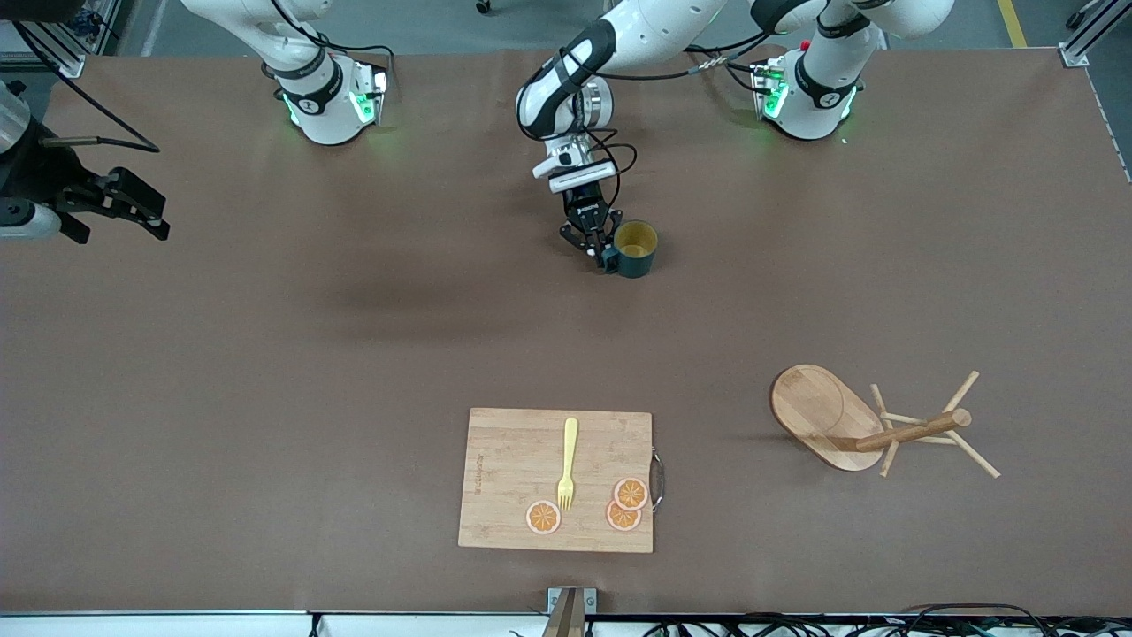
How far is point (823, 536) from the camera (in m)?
0.987
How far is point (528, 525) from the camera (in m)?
0.987
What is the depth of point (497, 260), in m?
1.184
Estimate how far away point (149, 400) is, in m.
1.094
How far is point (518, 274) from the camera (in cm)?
117.4
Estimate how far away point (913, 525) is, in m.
0.995
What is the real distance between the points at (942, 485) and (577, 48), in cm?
95.5
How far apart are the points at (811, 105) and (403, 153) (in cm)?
87.1
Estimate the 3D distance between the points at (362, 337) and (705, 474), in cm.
69.3
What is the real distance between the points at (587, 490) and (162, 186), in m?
1.113
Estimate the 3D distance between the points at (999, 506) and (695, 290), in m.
0.634
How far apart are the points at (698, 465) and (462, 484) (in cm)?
41.7
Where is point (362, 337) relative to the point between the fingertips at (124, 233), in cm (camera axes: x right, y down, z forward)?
11.4, 13.5, 46.0
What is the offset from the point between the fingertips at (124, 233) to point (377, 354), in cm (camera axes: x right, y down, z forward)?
14.6, 16.8, 45.0
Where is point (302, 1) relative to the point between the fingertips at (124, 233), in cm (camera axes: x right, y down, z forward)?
8.0, -41.8, 27.6
